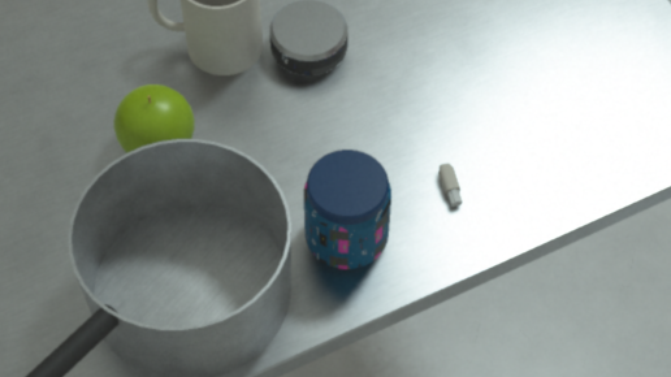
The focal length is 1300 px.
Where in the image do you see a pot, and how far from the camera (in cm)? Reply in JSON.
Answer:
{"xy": [168, 269], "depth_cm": 128.5}

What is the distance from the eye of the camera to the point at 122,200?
1.269 m

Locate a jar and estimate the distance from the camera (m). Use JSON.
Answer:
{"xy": [347, 208], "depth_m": 1.212}

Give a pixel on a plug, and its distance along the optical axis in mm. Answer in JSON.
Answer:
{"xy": [450, 183], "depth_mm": 1327}

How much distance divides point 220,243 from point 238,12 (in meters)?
0.239

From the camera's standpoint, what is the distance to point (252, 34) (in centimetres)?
138.4

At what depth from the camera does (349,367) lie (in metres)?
2.145

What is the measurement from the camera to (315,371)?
2.141 meters

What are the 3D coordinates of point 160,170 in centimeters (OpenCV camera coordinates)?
(-16.9, -1.7, 126.5)

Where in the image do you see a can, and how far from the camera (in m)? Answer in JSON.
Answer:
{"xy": [308, 37], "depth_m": 1.402}

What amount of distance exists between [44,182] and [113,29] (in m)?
0.208

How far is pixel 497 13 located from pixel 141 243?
1.585 ft

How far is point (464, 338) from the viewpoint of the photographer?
7.126 ft

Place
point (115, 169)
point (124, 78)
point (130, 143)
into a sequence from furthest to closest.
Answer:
point (124, 78), point (130, 143), point (115, 169)

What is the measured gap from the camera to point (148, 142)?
1302mm

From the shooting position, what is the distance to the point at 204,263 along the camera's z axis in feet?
4.230

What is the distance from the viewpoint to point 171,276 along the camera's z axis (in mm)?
1281

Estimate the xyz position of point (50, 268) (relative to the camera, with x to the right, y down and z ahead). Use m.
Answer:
(-0.280, 0.079, 1.291)

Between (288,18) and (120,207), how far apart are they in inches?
11.56

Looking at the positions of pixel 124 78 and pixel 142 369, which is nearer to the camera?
pixel 142 369
